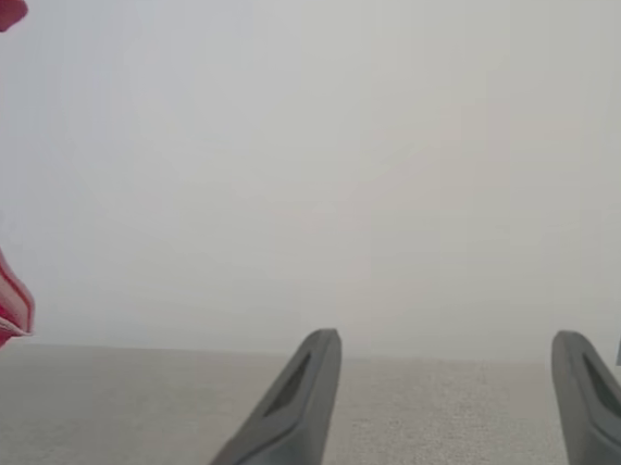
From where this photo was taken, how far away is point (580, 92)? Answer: In camera coordinates, point (580, 92) has a depth of 20.5 inches.
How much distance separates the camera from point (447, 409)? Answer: By my estimate, point (447, 409) is 14.8 inches from the camera.
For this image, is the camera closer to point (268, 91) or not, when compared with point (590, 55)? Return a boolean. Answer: false
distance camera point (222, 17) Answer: Along the camera's viewing axis, point (222, 17) is 22.8 inches out.
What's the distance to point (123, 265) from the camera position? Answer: Point (123, 265) lies at roughly 27.6 inches from the camera.
